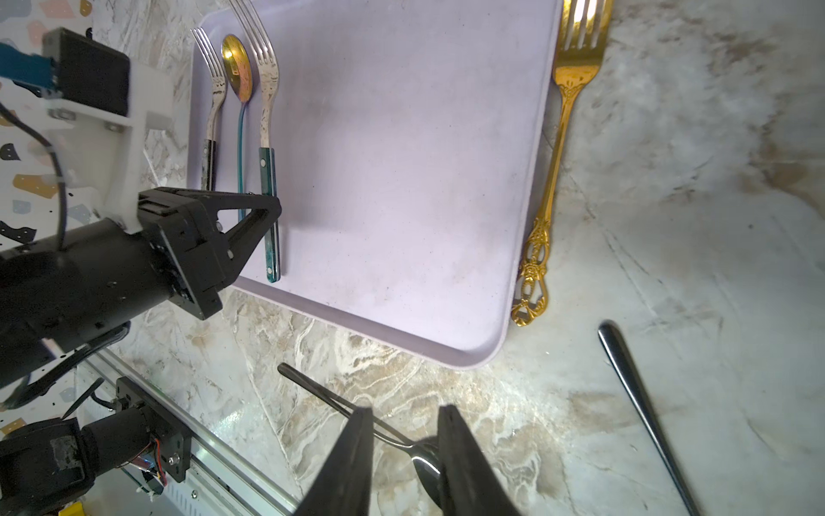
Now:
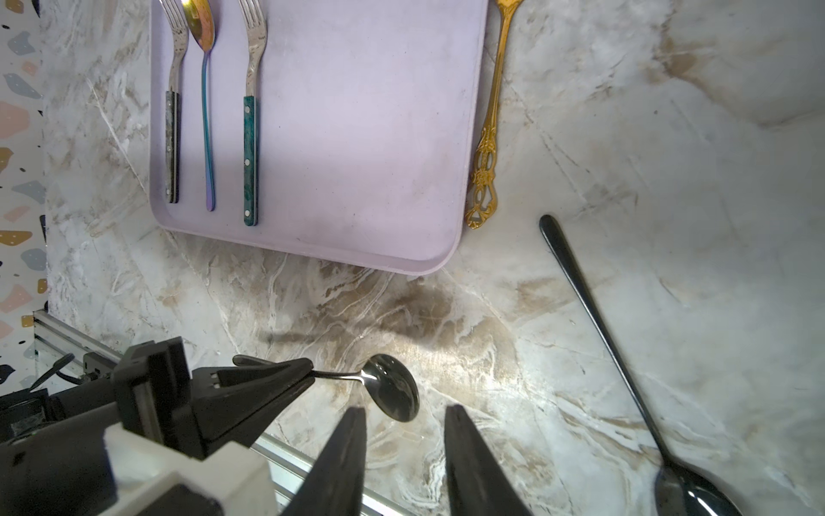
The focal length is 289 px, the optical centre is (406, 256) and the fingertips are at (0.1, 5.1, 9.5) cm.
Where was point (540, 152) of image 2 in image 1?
[602, 252]
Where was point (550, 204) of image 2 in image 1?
[612, 311]
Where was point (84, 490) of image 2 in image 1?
out of view
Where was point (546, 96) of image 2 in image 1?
[612, 190]
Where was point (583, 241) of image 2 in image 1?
[651, 359]
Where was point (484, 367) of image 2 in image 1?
[525, 477]
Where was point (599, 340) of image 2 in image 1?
[666, 474]
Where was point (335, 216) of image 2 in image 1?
[367, 286]
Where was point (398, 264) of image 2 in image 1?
[431, 350]
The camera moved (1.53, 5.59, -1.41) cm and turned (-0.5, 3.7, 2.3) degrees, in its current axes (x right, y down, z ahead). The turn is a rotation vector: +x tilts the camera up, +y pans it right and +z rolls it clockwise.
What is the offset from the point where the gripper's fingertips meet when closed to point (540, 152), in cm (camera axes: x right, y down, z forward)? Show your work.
Match in image 1: (602, 252)
Lens distortion: small, but non-square pixels can throw off triangulation
Depth ≈ 19.2 cm
Right of the camera ≈ 8.9 cm
Down from the camera ≈ -6.4 cm
Offset = (right, down, depth) - fingertips = (8.9, -6.4, 19.2) - (0.1, 5.1, 9.5) = (8.8, -11.5, 9.7) cm
Between the fingers? no
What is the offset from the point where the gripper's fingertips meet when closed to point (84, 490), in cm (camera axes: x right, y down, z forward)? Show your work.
Match in image 1: out of view, so can't triangulate
Depth ≈ 13.4 cm
Right of the camera ≈ -15.0 cm
Down from the camera ≈ 10.2 cm
Offset = (right, down, depth) - fingertips = (-15.0, 10.2, 13.4) - (0.1, 5.1, 9.5) = (-15.1, 5.1, 3.9) cm
Between the fingers? no
